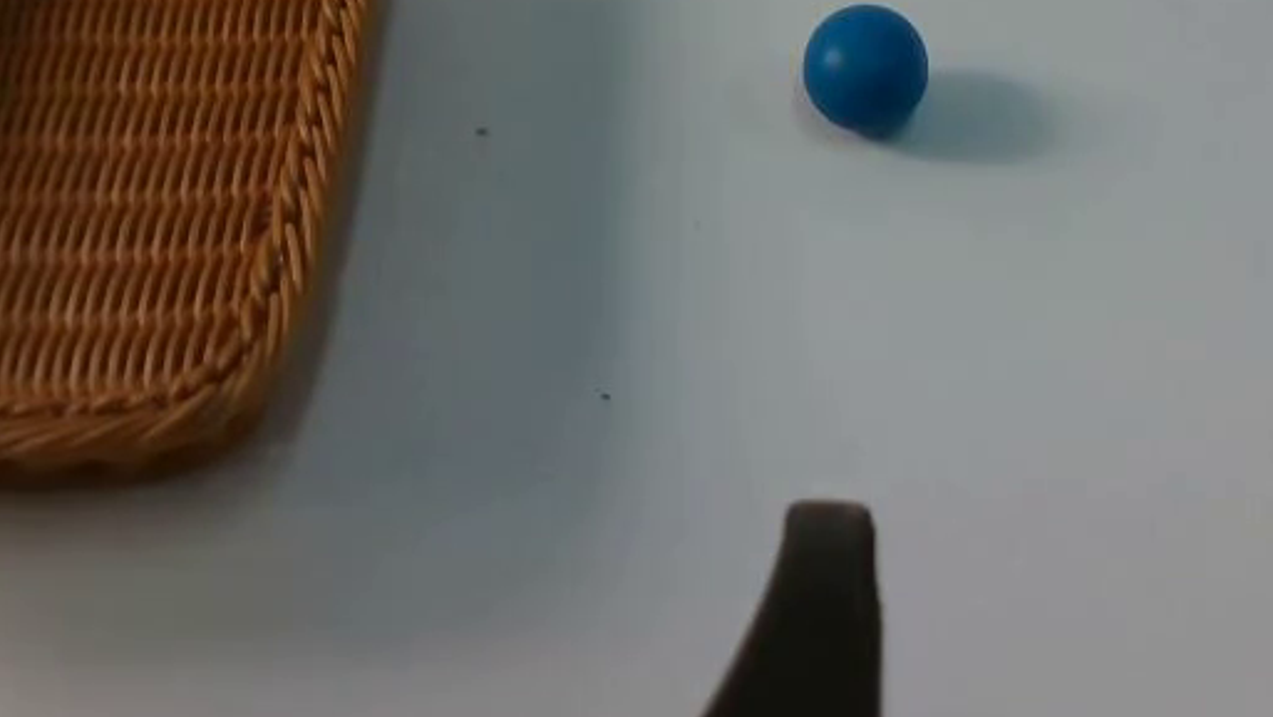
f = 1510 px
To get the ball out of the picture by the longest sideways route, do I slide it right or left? left
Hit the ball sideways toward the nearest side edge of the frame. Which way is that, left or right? right
